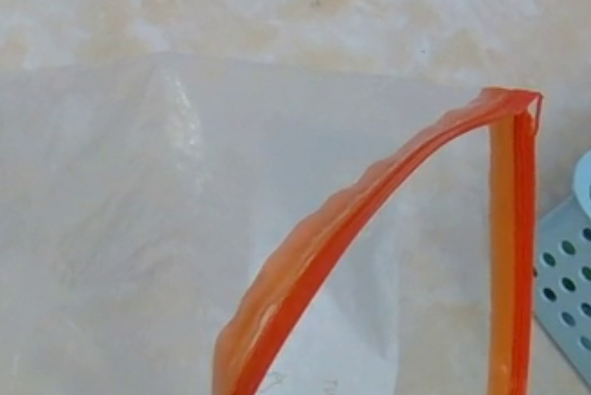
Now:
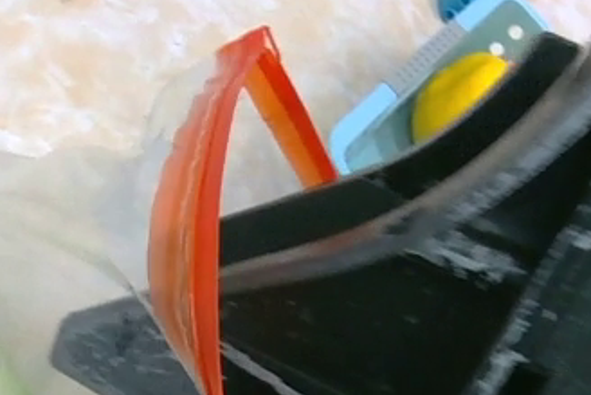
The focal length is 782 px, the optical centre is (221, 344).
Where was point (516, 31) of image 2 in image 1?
out of view
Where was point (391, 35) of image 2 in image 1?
out of view
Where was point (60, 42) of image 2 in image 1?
[304, 47]
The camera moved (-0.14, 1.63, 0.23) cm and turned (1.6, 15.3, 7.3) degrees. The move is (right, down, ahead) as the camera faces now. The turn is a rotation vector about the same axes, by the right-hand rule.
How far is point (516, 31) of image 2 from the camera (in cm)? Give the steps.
Match in image 1: out of view, so can't triangulate
Depth by eye ≈ 46.6 cm
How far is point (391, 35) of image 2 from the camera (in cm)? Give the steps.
Match in image 1: out of view, so can't triangulate
Depth by eye ≈ 53.0 cm
